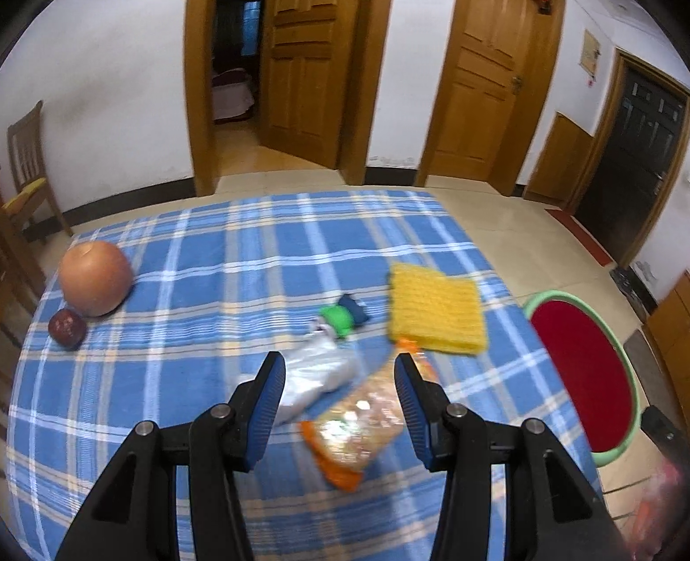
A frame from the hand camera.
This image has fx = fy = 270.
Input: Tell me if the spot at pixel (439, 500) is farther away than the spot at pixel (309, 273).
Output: No.
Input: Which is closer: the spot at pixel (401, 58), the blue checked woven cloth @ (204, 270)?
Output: The blue checked woven cloth @ (204, 270).
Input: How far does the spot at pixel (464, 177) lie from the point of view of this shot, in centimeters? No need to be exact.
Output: 196 centimeters.
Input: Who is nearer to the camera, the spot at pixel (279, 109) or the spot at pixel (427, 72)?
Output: The spot at pixel (427, 72).
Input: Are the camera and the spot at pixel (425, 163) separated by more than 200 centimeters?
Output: No.
